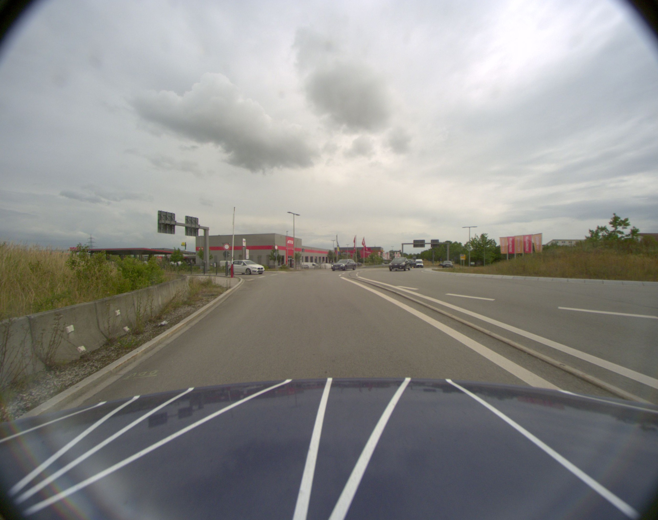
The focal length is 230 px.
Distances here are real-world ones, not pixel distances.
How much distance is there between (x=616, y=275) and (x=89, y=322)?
2199 cm

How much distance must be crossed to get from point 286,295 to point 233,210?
1231 centimetres

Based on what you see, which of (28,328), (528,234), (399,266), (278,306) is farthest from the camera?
(528,234)

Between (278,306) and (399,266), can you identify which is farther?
(399,266)

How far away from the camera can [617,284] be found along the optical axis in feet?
33.5

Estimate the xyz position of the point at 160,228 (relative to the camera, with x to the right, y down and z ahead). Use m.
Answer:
(-23.00, -4.66, 31.33)

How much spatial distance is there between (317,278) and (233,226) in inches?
330

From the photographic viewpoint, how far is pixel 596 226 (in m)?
39.7

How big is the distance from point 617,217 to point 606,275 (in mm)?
41494

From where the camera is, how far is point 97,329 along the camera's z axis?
13.3 feet

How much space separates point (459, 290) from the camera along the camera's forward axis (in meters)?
10.3

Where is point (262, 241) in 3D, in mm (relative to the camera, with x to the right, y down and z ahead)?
(-17373, -5533, 59603)

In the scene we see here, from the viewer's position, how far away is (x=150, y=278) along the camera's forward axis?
293 inches

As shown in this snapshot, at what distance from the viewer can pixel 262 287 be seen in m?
12.8

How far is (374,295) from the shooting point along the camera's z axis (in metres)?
9.37

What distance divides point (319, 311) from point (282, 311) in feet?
3.69

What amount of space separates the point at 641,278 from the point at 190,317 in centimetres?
2128

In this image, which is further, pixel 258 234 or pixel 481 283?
pixel 258 234

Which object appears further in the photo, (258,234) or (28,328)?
(258,234)

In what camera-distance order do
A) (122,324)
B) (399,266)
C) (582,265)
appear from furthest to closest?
(399,266) → (582,265) → (122,324)

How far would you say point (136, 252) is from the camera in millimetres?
74826

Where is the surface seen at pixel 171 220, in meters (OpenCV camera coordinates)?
(-21.98, -5.75, 31.90)

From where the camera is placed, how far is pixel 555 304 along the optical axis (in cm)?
722
